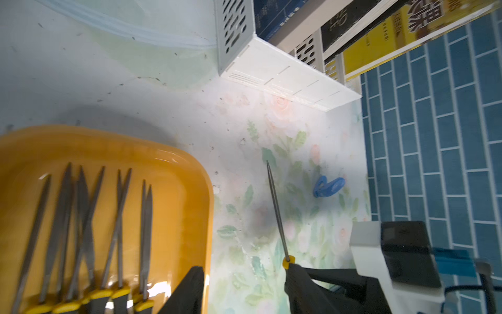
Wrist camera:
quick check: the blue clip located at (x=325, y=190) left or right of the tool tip right
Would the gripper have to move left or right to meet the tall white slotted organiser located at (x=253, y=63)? right
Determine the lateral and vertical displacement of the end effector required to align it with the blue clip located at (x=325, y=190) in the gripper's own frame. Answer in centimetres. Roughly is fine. right by 18 cm, down by 14 cm
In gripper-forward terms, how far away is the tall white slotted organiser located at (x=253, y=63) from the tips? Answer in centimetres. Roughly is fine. 24 cm
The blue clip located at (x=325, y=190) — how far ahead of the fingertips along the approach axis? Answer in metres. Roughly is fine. 0.28 m
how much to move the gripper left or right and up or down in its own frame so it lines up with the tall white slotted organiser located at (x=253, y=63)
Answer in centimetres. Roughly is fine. right by 1 cm, up by 10 cm
